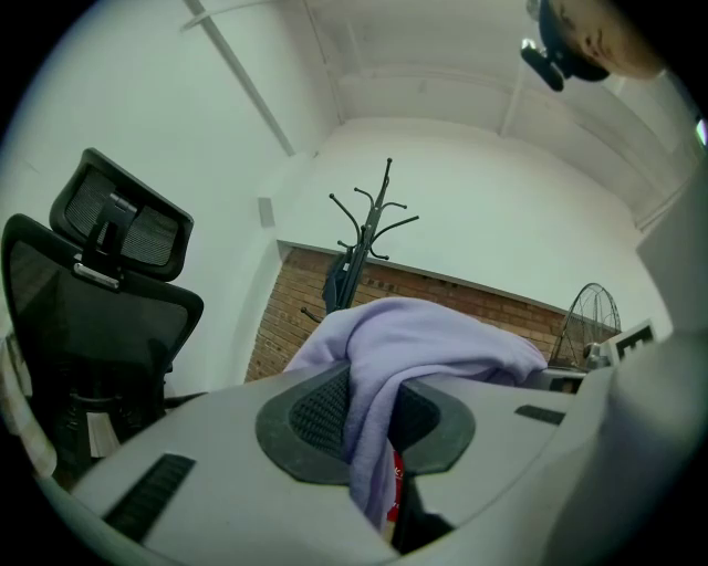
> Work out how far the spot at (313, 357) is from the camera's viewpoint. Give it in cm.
10.6 centimeters
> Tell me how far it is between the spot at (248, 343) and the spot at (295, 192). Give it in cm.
123.4 centimeters
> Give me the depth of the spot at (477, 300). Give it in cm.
85.4 centimeters
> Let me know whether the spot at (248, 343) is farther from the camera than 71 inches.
no
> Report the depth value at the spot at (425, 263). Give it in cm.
85.2 centimeters
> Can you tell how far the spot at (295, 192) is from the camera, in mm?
1229 millimeters
